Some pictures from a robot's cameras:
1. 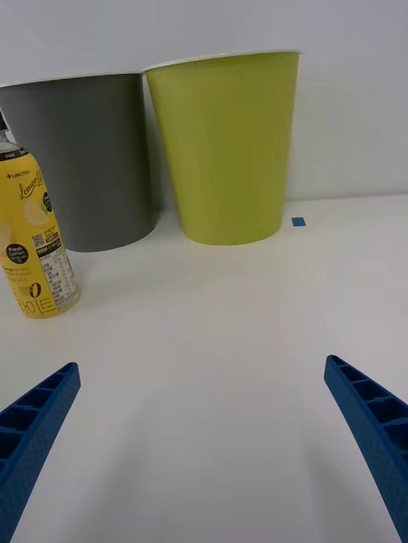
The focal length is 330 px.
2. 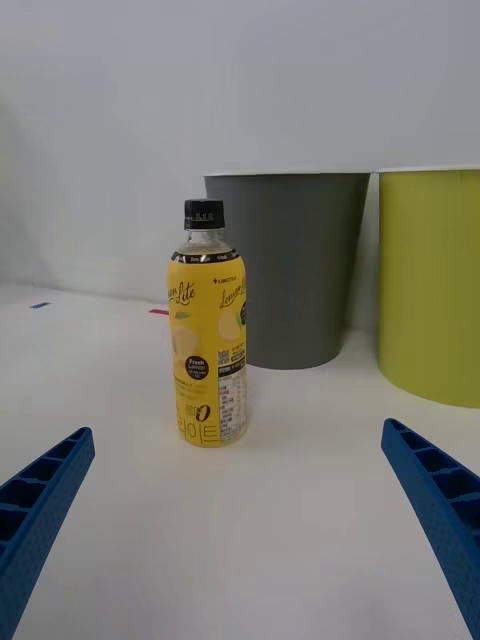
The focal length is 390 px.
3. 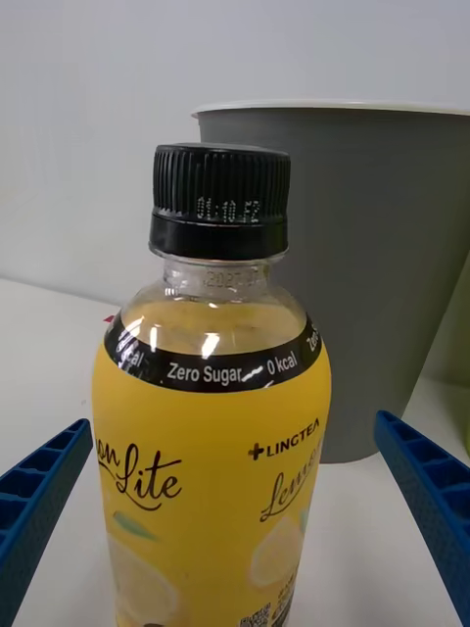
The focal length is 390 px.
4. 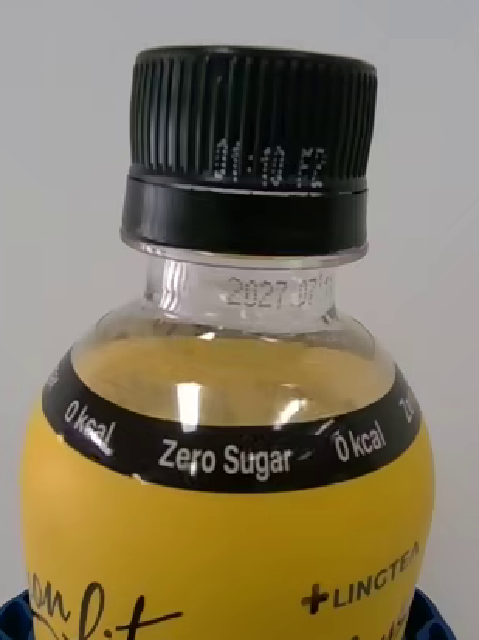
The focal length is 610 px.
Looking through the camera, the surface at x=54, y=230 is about nine inches away.
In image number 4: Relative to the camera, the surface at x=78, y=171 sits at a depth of nine inches.
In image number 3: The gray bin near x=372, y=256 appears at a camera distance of eight inches.
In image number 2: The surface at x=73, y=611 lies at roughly eight inches from the camera.
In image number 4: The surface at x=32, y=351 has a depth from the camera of nine inches.
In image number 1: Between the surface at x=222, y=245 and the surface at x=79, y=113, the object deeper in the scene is the surface at x=222, y=245.
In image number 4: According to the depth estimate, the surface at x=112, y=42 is nine inches from the camera.
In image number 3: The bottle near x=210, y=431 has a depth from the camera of three inches.
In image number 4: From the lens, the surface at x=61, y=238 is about nine inches away.
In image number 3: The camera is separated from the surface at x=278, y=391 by three inches.
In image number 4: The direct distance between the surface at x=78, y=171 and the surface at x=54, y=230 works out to one inch.
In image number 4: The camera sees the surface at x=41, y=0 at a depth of nine inches.
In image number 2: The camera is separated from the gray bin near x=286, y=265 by seventeen inches.
